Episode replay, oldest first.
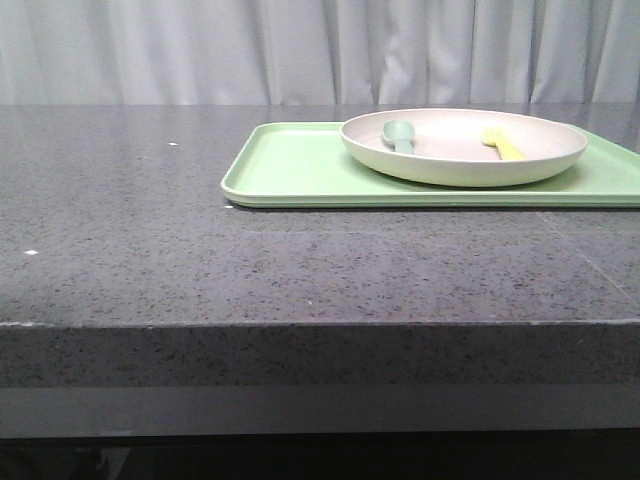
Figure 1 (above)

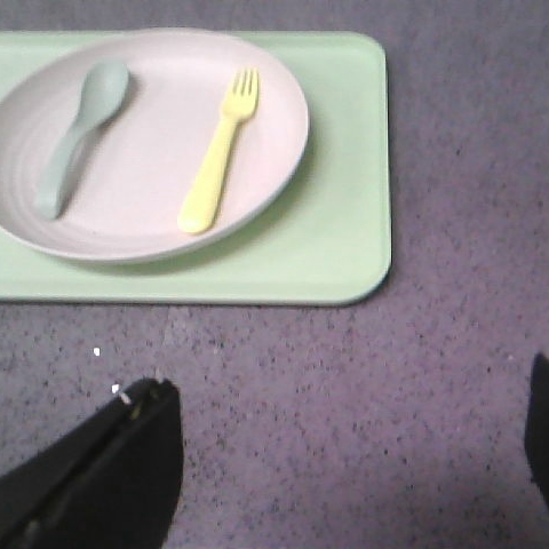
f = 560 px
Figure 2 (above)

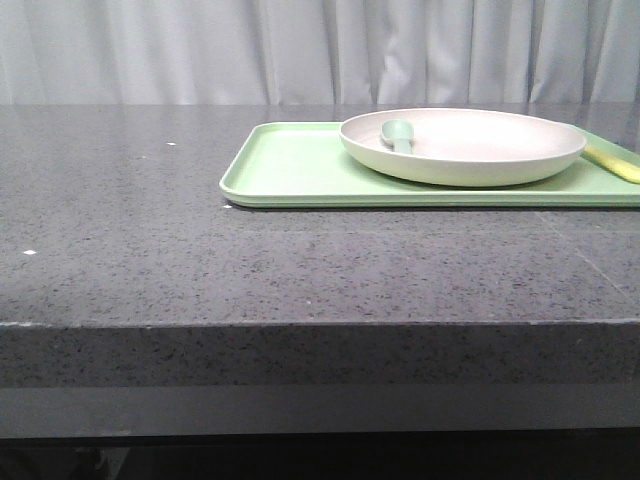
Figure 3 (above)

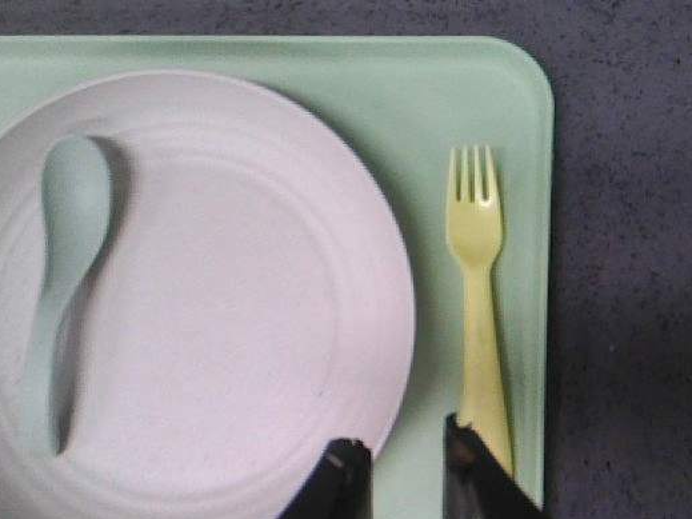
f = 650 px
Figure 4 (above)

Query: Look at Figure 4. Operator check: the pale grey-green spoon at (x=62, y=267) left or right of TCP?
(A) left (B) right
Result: (A)
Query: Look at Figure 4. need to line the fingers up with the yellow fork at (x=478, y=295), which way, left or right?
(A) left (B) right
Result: (B)
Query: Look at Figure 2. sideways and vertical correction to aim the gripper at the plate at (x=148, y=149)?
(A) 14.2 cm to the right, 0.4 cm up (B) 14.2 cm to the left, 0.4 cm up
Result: (B)
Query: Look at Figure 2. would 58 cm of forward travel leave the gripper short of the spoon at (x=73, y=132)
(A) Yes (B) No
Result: (B)
